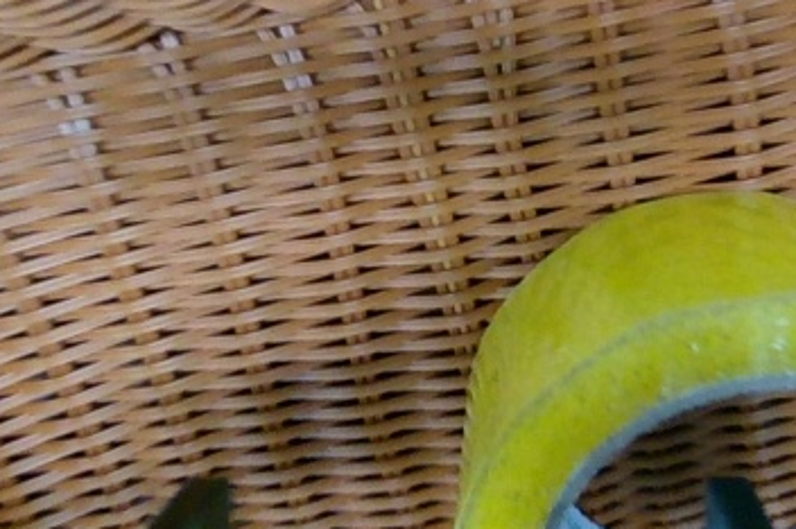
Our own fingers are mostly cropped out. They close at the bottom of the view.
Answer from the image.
Give the lateral move that would center the gripper on the brown wicker basket seen at (225, 48). -> left: 4.9 cm
State whether the tape seen at (695, 299) appears left or right of the gripper. -> right
Ignoring left-right and up-down, how far ahead of the fingers along the approach axis is the brown wicker basket seen at (225, 48)? -> 1.7 cm
How far is the brown wicker basket seen at (225, 48) from the tool's pointing line, up or down, in the wrist camera image? -> up: 8.6 cm
